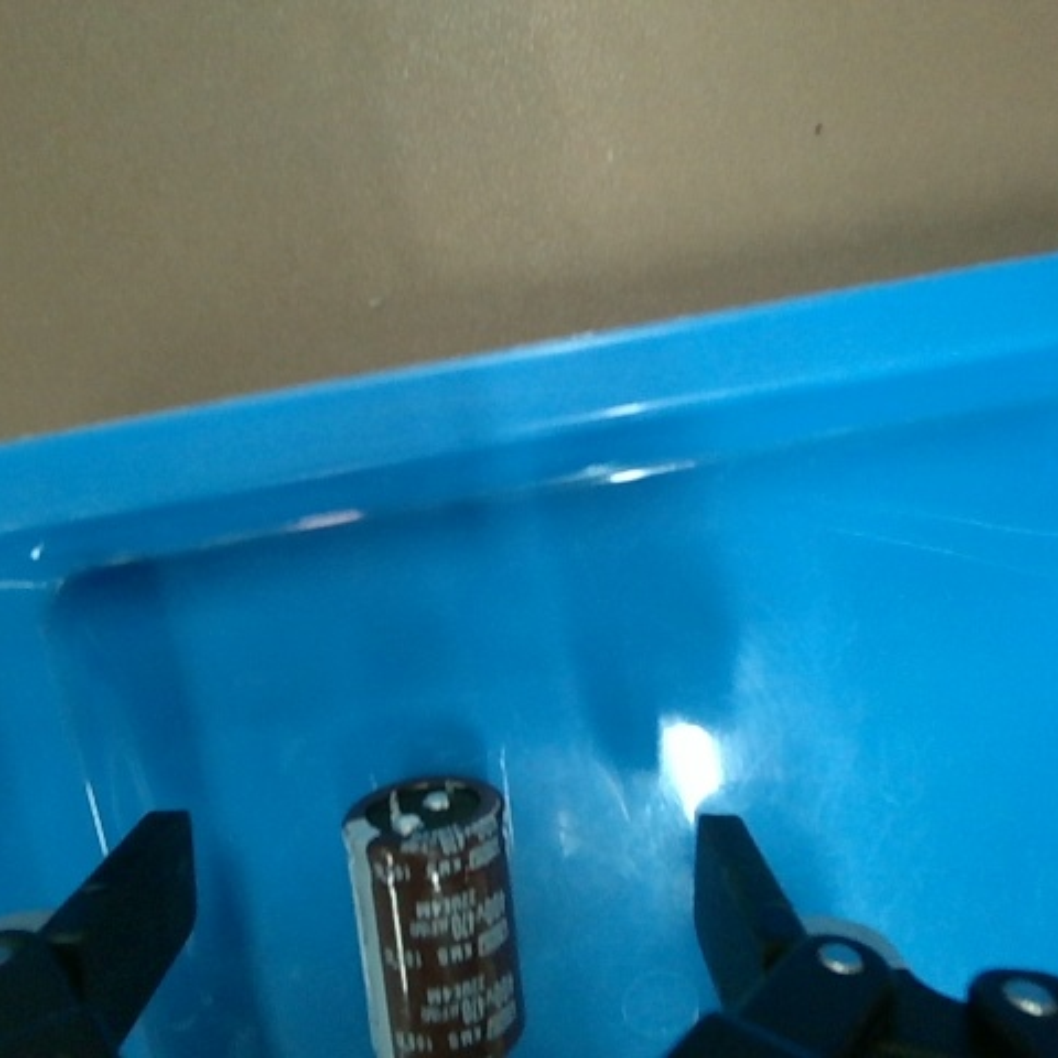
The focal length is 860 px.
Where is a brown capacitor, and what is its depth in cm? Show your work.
Pixel: (437, 926)
Edges: (357, 926), (511, 912)
Size in pixels = sqrt((511 - 357)**2 + (926 - 912)**2) = 155 px
Physical size ~ 2.8 cm
Depth = focal length * physical size / size in pixels = 860 * 2.8 / 155 = 15.5 cm
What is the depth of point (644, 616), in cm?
16.9
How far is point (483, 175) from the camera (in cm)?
16.1
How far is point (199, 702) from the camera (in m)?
0.17
